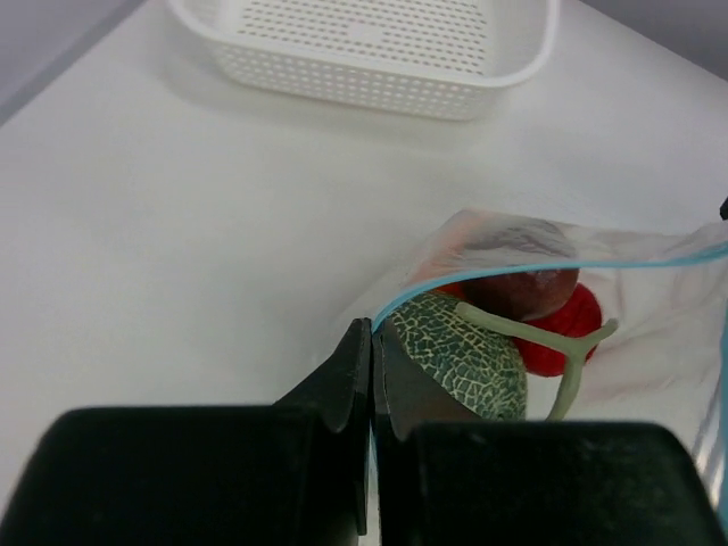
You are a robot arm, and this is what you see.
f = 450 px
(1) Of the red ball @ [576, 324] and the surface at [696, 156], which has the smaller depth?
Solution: The red ball @ [576, 324].
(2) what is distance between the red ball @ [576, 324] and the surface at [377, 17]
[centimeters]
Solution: 42.1cm.
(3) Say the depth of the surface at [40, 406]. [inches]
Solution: 13.9in.
